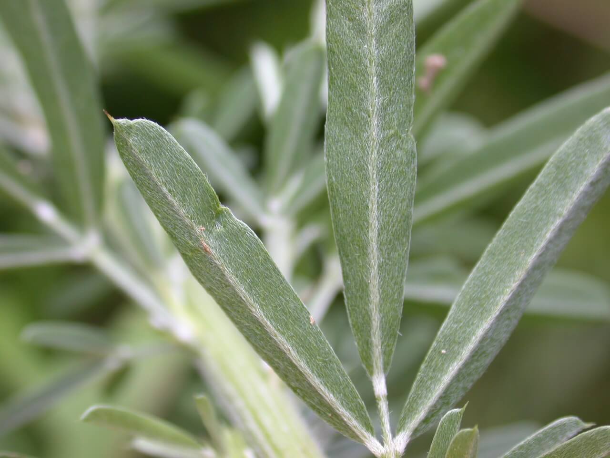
How far apart are the small brown speck @ (431,71) and the narrow lance-shaped leaflet @ (241,276) in real space, point to point? 2.3 cm
I need the length of the narrow lance-shaped leaflet @ (241,276). 1.9 cm
